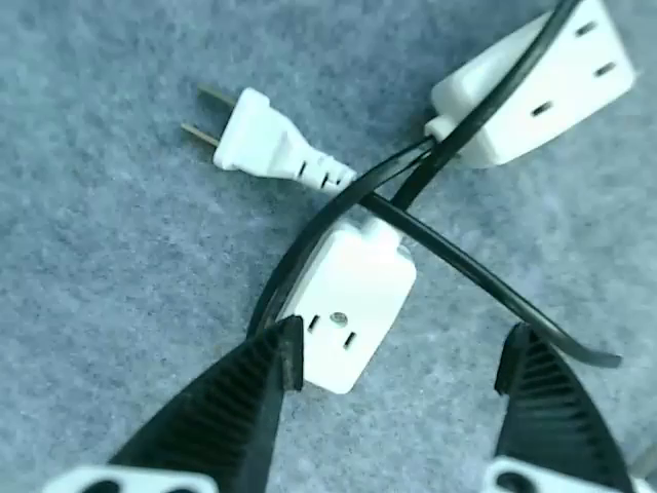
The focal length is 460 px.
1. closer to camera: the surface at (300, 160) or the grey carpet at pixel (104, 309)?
surface at (300, 160)
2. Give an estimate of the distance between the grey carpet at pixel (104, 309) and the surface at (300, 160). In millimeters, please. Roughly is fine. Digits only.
83
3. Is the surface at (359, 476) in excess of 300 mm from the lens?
Nope.
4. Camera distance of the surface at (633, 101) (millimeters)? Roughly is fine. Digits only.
149
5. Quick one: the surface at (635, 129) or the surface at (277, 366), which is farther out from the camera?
surface at (635, 129)
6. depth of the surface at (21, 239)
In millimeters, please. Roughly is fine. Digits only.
147
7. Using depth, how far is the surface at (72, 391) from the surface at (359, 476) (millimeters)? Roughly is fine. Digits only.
107
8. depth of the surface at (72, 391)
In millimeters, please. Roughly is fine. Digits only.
160
